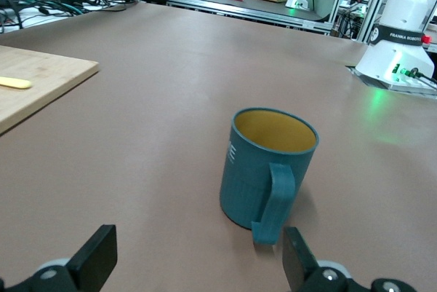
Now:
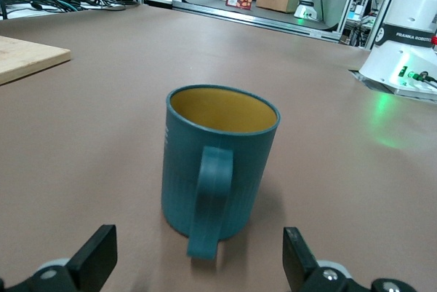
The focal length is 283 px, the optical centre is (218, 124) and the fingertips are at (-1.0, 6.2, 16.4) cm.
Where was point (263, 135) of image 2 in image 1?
[309, 153]
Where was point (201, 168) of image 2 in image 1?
[273, 182]
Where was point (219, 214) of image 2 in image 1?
[283, 212]
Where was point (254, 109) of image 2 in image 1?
[298, 129]
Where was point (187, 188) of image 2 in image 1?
[251, 192]
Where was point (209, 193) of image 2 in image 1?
[279, 199]
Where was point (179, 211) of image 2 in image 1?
[241, 209]
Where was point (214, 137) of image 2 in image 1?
[277, 156]
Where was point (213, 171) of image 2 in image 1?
[281, 183]
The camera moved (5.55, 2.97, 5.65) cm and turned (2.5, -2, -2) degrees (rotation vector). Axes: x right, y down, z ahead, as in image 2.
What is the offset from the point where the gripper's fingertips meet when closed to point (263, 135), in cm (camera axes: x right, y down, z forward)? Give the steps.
Match in image 1: (309, 153)
Lens distortion: small
Without the rotation = (309, 153) rotated by (-2.5, 2, 2) degrees = (319, 169)
Parallax in x = 319 - 263 = 56 px
Pixels from centre = 319 - 218 = 101 px
Depth = (focal length × move right - pixels from centre × move ahead) / parallax = (283 × 5.55 - 101 × 5.65) / 56 = (1570.65 - 570.65) / 56 = 1000 / 56 = 17.9 cm
Right of the camera = (x - centre x) × depth / focal length = (263 - 218) × 17.9 / 283 = 2.8 cm
Down from the camera = (y - centre y) × depth / focal length = (135 - 124) × 17.9 / 283 = 0.7 cm
From the fingertips = (right, down, depth) - fingertips = (2.8, 0.7, 17.9) - (-1.0, 6.2, 16.4) = (3.8, -5.5, 1.5) cm
Is that point where the fingertips would close? no
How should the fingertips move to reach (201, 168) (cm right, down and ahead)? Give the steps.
Match in image 1: (273, 182)
Lens distortion: small
Without the rotation = (273, 182) rotated by (-2.5, 2, 2) degrees = (282, 198)
Parallax in x = 282 - 201 = 81 px
Pixels from centre = 282 - 218 = 64 px
Depth = (focal length × move right - pixels from centre × move ahead) / parallax = (283 × 5.55 - 64 × 5.65) / 81 = (1570.65 - 361.6) / 81 = 1209.05 / 81 = 14.9 cm
Right of the camera = (x - centre x) × depth / focal length = (201 - 218) × 14.9 / 283 = -0.9 cm
Down from the camera = (y - centre y) × depth / focal length = (168 - 124) × 14.9 / 283 = 2.3 cm
From the fingertips = (right, down, depth) - fingertips = (-0.9, 2.3, 14.9) - (-1.0, 6.2, 16.4) = (0.1, -3.9, -1.5) cm
Is that point where the fingertips would close? no
